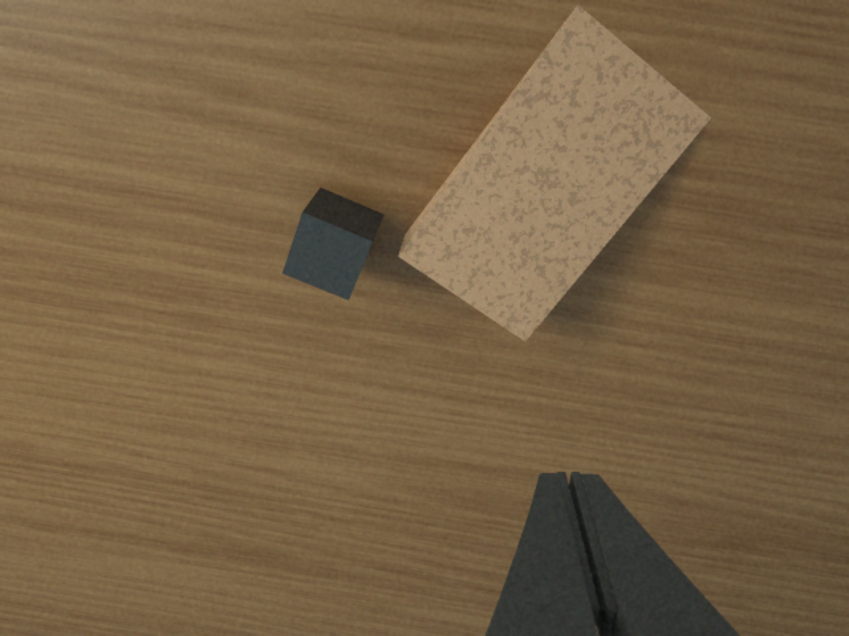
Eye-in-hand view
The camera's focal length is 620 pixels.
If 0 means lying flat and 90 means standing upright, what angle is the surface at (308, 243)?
0°.
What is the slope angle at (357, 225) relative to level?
90°.
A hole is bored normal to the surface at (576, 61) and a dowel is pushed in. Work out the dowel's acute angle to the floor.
79°.
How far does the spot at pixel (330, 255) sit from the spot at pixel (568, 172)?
3.6 inches.
